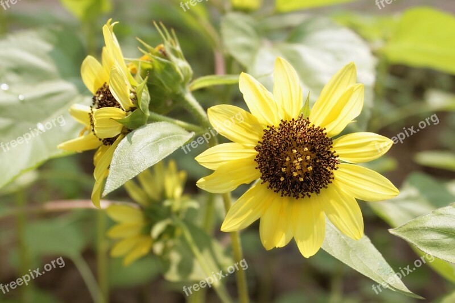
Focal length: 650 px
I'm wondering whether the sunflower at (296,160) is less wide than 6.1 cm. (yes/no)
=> No.
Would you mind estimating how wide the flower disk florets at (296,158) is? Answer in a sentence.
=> The real-world width of the flower disk florets at (296,158) is close to 4.3 cm.
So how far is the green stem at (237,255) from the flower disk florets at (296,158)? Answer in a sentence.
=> The 3D distance between the green stem at (237,255) and the flower disk florets at (296,158) comes to 7.2 cm.
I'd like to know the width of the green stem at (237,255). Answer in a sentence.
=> A gripper closing on the green stem at (237,255) needs an opening of about 0.5 cm.
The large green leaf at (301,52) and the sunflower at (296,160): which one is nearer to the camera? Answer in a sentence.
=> Checking the large green leaf at (301,52) against the sunflower at (296,160), the one with less depth is the sunflower.
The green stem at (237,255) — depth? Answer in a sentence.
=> From the viewpoint of this photo, the green stem at (237,255) is 37.9 cm away.
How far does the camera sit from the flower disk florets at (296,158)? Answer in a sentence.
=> Seen from the camera, the flower disk florets at (296,158) lies at a depth of 34.8 cm.
